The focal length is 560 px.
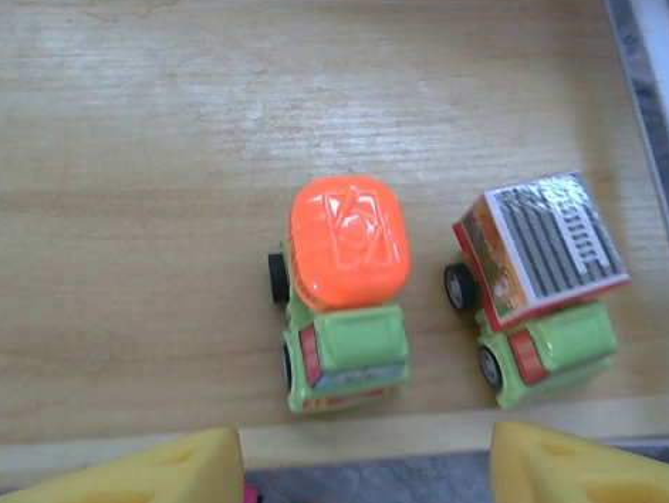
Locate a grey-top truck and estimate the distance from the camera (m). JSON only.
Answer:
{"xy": [540, 283], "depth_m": 0.118}

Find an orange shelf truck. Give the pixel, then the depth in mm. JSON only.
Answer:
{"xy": [345, 290], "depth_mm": 117}

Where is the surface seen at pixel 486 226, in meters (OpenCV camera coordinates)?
(0.035, -0.006, 0.128)

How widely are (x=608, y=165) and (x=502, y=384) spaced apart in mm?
84

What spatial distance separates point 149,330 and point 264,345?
0.030m

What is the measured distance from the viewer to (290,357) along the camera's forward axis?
0.431 ft

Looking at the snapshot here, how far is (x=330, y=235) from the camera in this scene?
119 millimetres

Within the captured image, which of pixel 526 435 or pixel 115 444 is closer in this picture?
pixel 526 435

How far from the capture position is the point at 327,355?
11.9cm

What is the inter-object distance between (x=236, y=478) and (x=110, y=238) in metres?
0.085

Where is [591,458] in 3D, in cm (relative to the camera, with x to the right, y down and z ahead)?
(3.5, 2.8, 7.4)

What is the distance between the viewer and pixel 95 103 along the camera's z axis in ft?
0.542

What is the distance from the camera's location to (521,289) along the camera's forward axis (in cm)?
11.8

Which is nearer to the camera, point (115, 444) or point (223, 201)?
point (115, 444)

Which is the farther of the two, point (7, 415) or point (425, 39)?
point (425, 39)

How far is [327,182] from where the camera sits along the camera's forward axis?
12.5 centimetres

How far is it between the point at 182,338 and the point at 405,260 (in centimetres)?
6.3

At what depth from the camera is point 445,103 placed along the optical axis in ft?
0.574

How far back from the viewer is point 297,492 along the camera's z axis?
44.3 centimetres
